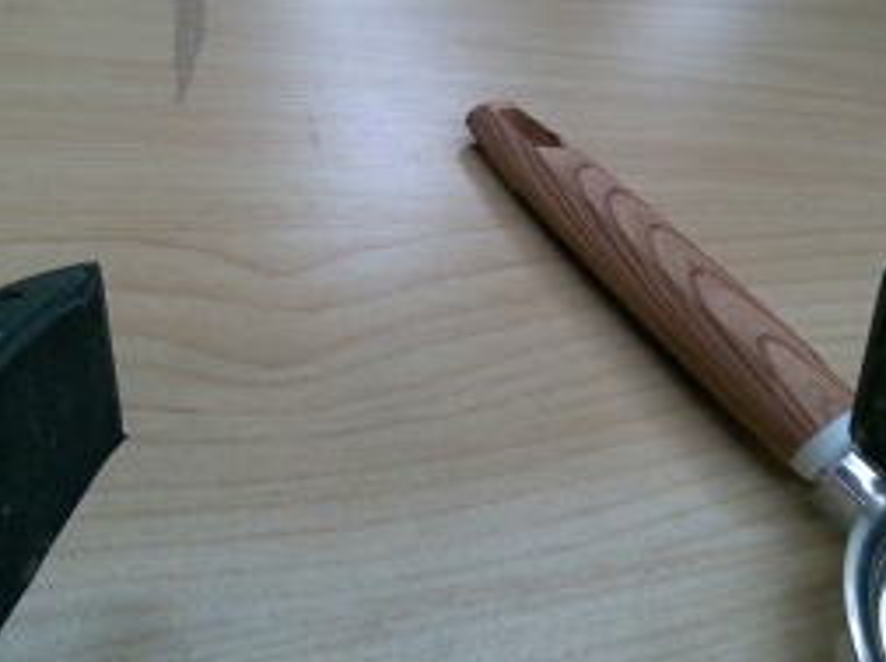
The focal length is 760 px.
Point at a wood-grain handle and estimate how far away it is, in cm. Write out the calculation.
Pixel: (723, 334)
Opposite edges: (619, 301), (684, 236)
Span in the image = sqrt((684 - 619)^2 + (301 - 236)^2) = 92 px
True span ≈ 2.0 cm
Depth = focal length * true span / span in the image = 760 * 2.0 / 92 = 16.5 cm
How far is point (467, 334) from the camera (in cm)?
16.3
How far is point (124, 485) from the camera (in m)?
0.128
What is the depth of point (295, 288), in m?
0.164
